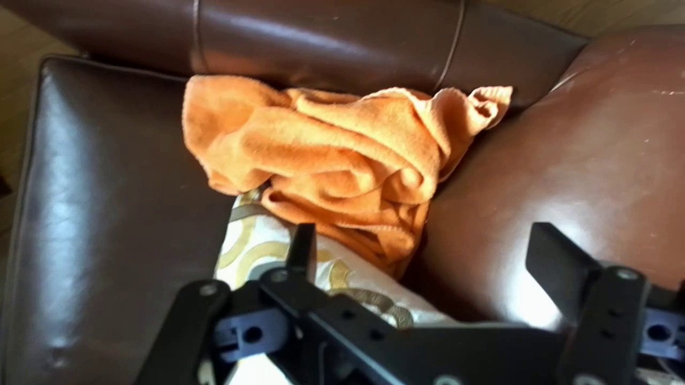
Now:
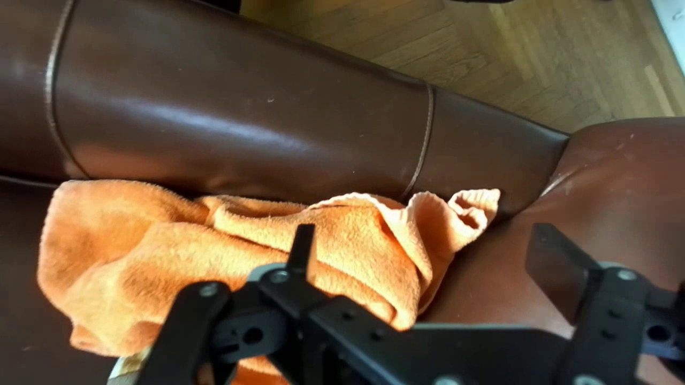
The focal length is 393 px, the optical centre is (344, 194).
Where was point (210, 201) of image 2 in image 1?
[293, 92]
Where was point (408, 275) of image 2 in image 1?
[431, 149]
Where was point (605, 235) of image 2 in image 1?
[586, 124]
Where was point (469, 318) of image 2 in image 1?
[476, 183]
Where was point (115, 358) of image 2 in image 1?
[235, 196]
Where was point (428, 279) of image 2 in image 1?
[447, 154]
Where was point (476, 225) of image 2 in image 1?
[488, 115]
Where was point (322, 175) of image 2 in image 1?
[373, 74]
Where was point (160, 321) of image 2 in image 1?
[267, 170]
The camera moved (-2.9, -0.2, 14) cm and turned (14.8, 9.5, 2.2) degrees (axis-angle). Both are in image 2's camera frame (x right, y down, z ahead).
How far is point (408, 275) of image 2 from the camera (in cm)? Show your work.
In image 1: (431, 149)
Lens distortion: small
Corrected for the turn = (431, 149) rotated by (-14.8, -9.5, -2.2) degrees = (365, 249)
Shift in x = 365 - 408 = -43 px
Pixels from centre = 365 - 344 = 21 px
Depth = (focal length * move right - pixels from centre * move ahead) / shift = (393 * (-2.9) - 21 * 14) / (-43) = (-1139.7 - 294) / (-43) = -1433.7 / (-43) = 33.3 cm
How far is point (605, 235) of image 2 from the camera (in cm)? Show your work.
In image 1: (586, 124)
Lens distortion: small
Corrected for the turn = (586, 124) rotated by (-14.8, -9.5, -2.2) degrees = (500, 221)
Shift in x = 500 - 605 = -105 px
Pixels from centre = 500 - 344 = 156 px
Depth = (focal length * move right - pixels from centre * move ahead) / shift = (393 * (-2.9) - 156 * 14) / (-105) = (-1139.7 - 2184) / (-105) = -3323.7 / (-105) = 31.7 cm
